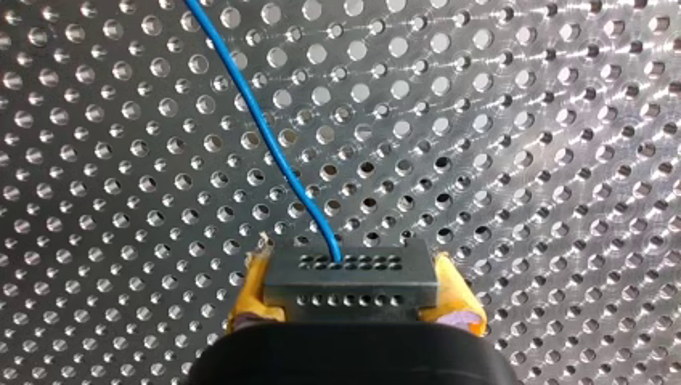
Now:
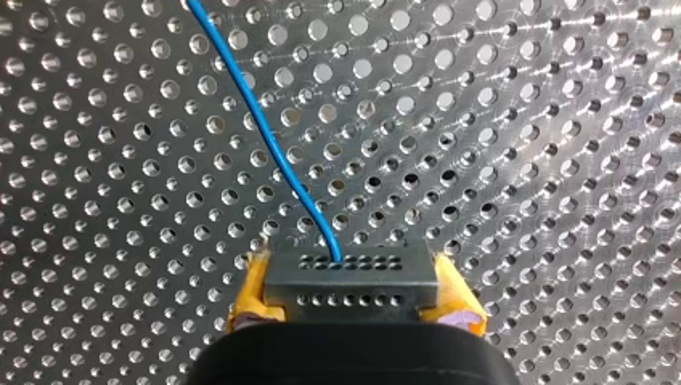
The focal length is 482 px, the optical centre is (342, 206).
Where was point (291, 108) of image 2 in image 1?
[289, 129]
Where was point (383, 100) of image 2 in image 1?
[380, 124]
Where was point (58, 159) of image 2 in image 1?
[54, 173]
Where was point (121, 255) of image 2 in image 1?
[115, 270]
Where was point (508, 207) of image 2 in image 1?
[501, 231]
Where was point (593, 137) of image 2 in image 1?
[585, 164]
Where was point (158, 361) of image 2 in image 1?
[149, 375]
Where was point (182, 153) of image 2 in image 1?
[179, 170]
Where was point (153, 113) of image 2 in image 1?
[150, 130]
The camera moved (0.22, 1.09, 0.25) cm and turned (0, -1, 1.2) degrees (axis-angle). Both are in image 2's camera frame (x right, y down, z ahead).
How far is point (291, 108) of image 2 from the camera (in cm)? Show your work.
Same point in image 1: (289, 129)
Lens distortion: small
With the camera's turn undone = (289, 129) rotated by (0, 1, -1.2) degrees = (296, 130)
Disparity in y = 130 - 108 = 22 px
Pixels from centre = 130 - 206 = -76 px
Depth = (focal length * move down - pixels from centre * move ahead) / disparity = (482 * 1.09 - (-76) * 0.25) / 22 = (525.38 - (-19)) / 22 = 544.38 / 22 = 24.7 cm
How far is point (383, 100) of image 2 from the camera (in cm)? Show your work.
Same point in image 1: (380, 124)
Lens distortion: small
With the camera's turn undone = (380, 124) rotated by (0, 1, -1.2) degrees = (387, 123)
Disparity in y = 123 - 100 = 23 px
Pixels from centre = 123 - 206 = -83 px
Depth = (focal length * move down - pixels from centre * move ahead) / disparity = (482 * 1.09 - (-83) * 0.25) / 23 = (525.38 - (-20.75)) / 23 = 546.13 / 23 = 23.7 cm
